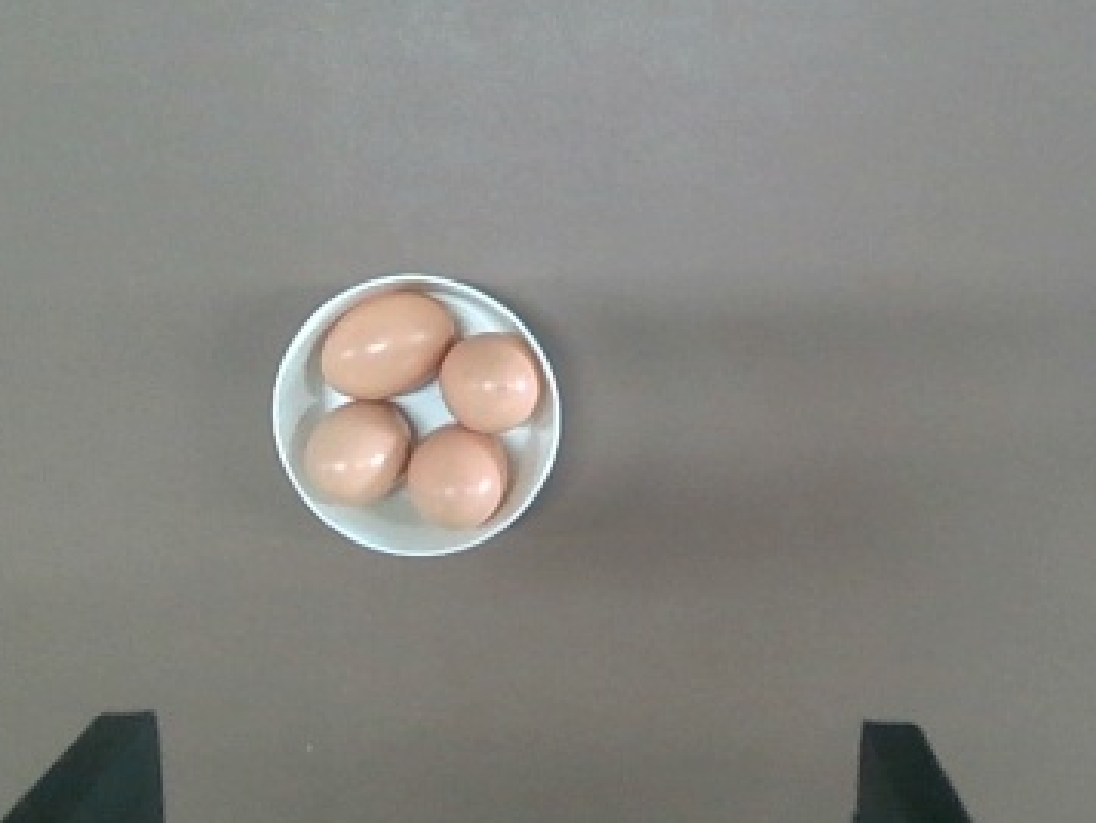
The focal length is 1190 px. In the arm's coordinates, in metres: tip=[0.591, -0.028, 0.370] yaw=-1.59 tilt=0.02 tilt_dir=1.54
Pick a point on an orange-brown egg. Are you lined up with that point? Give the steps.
Orange-brown egg: at (357, 446)
Where the gripper would land: (582, 353)
Gap right in the image ~ -0.092 m
Gap up in the image ~ -0.032 m
Image right, in the arm's axes = (cos(yaw), sin(yaw)) = (cos(-1.59), sin(-1.59)) = (-0.019, -1.000)
Image up, in the arm's axes = (-sin(yaw), cos(yaw)) = (1.000, -0.019)
Move = gap right * image right + gap up * image up = -0.092 * (-0.019, -1.000) + (-0.032) * (1.000, -0.019) = (-0.030, 0.093) m
Target = tip + move = (0.591, -0.028) + (-0.030, 0.093) = (0.561, 0.065) m
Length of the move = sqrt((-0.030)**2 + 0.093**2) = 0.098 m
Lined up (within 0.02 m)? 0.098 >= 0.02, so no
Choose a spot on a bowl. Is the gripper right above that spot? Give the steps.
Bowl: at (385, 526)
Where the gripper would land: (582, 353)
Gap right in the image ~ -0.084 m
Gap up in the image ~ -0.068 m
Image right, in the arm's axes = (cos(yaw), sin(yaw)) = (cos(-1.59), sin(-1.59)) = (-0.019, -1.000)
Image up, in the arm's axes = (-sin(yaw), cos(yaw)) = (1.000, -0.019)
Move = gap right * image right + gap up * image up = -0.084 * (-0.019, -1.000) + (-0.068) * (1.000, -0.019) = (-0.066, 0.085) m
Target = tip + move = (0.591, -0.028) + (-0.066, 0.085) = (0.525, 0.057) m
Length of the move = sqrt((-0.066)**2 + 0.085**2) = 0.108 m
Lined up (within 0.02 m)? 0.108 >= 0.02, so no
